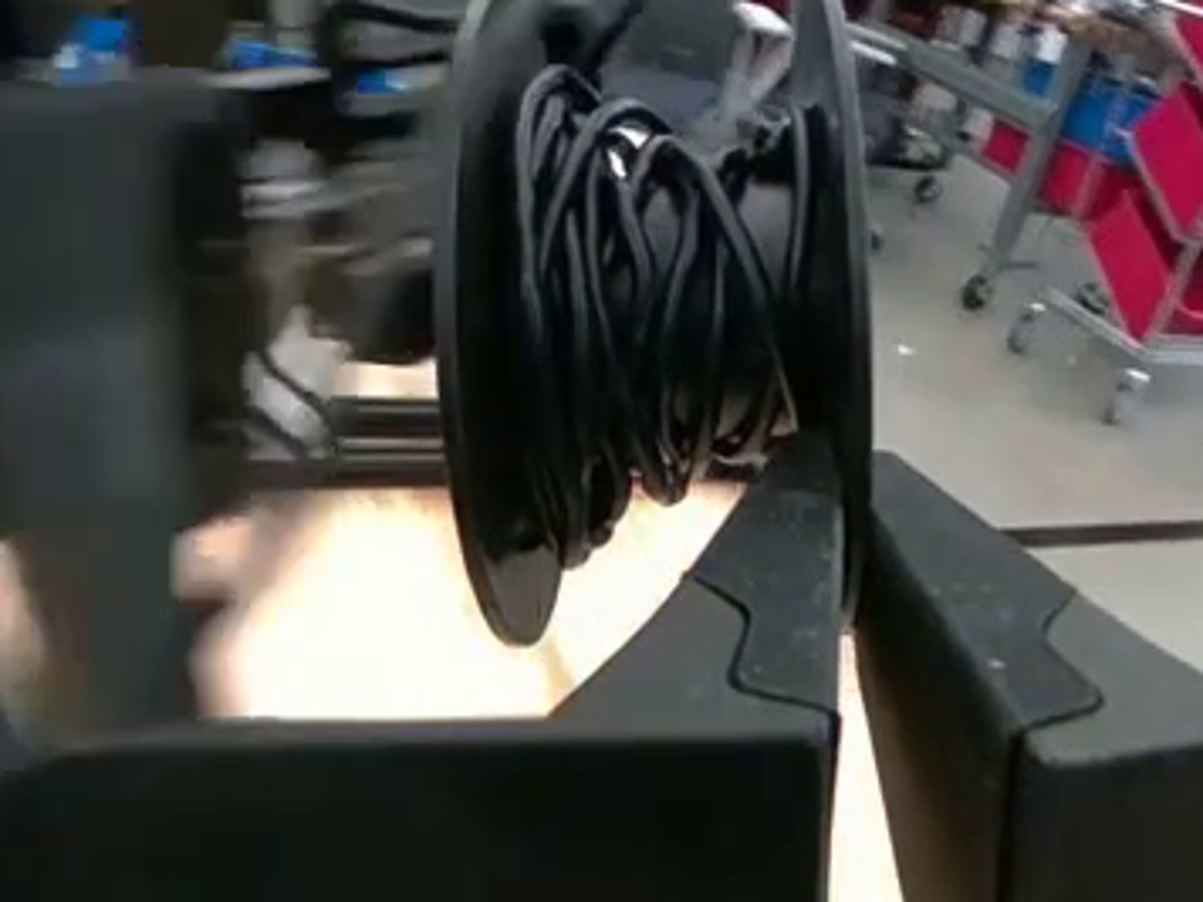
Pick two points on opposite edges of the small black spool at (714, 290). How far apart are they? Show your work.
Physical size: about 4.1 cm
Opposite edges: (437, 298), (866, 287)
Apparent size = sqrt((866 - 437)^2 + (298 - 287)^2) = 429 px
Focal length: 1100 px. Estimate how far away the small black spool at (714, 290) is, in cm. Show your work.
Depth = focal length * physical size / apparent size = 1100 * 4.1 / 429 = 10.5 cm
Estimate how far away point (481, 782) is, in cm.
3.5
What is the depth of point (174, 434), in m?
0.095
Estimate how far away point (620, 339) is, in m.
0.114
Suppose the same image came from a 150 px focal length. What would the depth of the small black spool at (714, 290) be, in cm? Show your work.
Depth = focal length * physical size / apparent size = 150 * 4.1 / 429 = 1.4 cm
